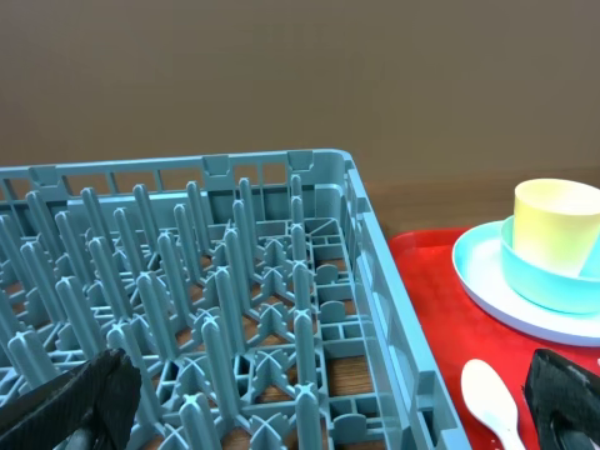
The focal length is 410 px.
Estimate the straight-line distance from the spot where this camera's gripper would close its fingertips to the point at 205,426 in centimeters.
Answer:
17.6

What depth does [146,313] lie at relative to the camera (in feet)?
0.99

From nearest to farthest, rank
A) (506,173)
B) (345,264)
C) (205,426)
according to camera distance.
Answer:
(205,426)
(345,264)
(506,173)

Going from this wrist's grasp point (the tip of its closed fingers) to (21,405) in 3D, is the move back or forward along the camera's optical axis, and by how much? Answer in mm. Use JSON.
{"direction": "back", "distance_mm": 26}

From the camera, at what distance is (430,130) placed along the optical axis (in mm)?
589

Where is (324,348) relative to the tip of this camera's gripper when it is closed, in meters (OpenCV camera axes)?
(0.013, 0.064, 0.226)

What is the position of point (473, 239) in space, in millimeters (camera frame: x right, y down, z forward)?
(189, 16, 428)

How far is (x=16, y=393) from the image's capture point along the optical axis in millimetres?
297

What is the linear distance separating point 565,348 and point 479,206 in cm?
25.8

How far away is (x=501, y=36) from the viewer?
0.53 m

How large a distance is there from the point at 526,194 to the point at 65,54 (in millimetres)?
565

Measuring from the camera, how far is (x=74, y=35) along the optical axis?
0.52 meters

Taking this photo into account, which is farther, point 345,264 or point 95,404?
point 345,264

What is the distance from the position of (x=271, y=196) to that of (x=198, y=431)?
29.5 centimetres

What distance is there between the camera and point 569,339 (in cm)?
29.7

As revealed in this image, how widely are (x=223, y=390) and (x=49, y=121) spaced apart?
0.49 m

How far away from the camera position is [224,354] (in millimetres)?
251

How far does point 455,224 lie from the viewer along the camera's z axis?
491 millimetres

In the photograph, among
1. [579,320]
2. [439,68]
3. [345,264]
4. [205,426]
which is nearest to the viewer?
[205,426]

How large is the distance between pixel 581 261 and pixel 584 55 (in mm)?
371

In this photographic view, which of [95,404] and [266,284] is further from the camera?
[266,284]

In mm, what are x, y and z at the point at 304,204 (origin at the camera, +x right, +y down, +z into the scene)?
(6, -24, 483)

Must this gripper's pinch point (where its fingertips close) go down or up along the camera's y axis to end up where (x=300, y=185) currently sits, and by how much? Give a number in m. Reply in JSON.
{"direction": "up", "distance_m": 0.077}

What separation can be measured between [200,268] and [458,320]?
0.818 ft

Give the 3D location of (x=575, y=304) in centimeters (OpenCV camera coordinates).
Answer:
(23.0, 6.7, 31.9)

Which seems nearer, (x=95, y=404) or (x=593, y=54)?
(x=95, y=404)

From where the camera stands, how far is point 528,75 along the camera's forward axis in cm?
55.1
